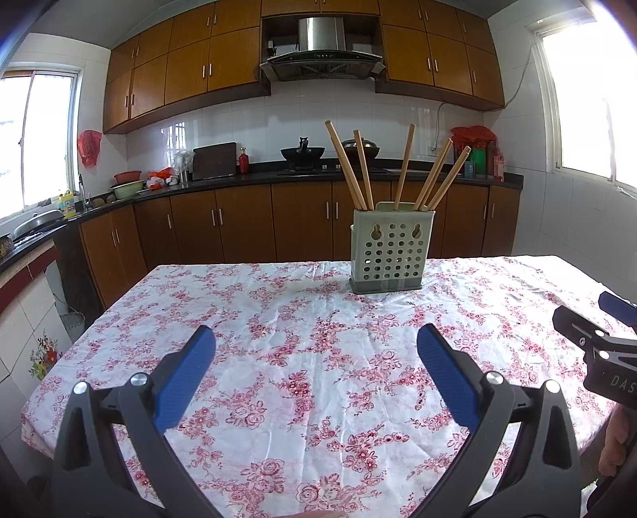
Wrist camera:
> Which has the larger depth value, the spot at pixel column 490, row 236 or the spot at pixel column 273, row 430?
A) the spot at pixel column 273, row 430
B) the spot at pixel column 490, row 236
B
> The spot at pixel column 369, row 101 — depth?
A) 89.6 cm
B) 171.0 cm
B
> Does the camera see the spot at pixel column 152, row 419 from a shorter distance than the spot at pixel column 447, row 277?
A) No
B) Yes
B
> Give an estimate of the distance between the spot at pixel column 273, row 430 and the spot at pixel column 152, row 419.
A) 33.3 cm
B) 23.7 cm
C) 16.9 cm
C
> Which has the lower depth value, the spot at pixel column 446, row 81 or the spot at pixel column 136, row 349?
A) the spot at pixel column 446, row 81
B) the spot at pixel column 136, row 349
B
